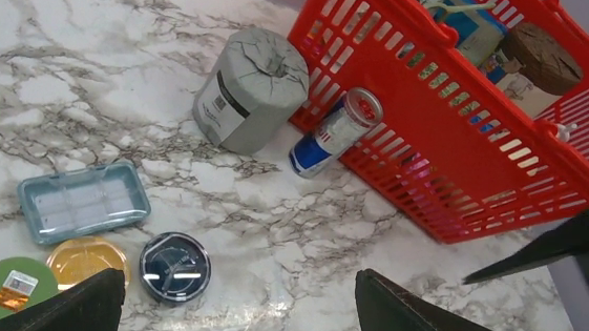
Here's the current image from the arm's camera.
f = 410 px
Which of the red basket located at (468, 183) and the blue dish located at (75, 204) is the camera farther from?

the red basket

